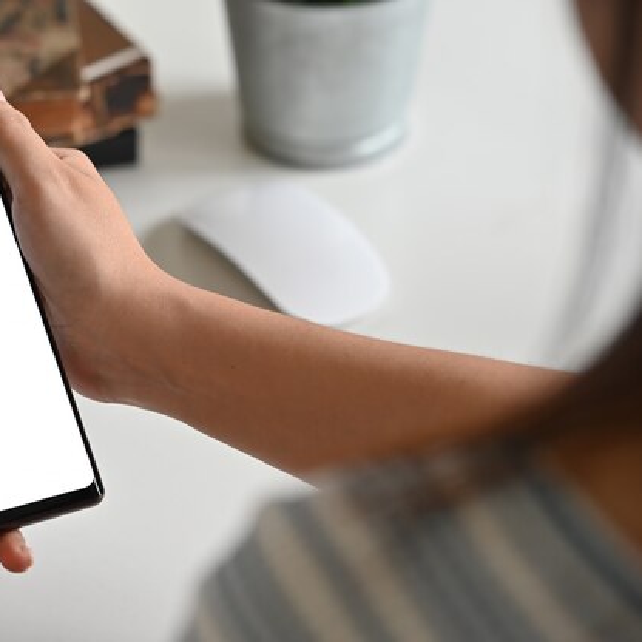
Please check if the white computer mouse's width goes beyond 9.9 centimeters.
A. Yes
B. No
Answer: B.
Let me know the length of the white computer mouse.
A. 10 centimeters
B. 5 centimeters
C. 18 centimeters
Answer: A.
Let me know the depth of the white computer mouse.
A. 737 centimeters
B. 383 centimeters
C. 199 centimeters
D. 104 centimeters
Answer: D.
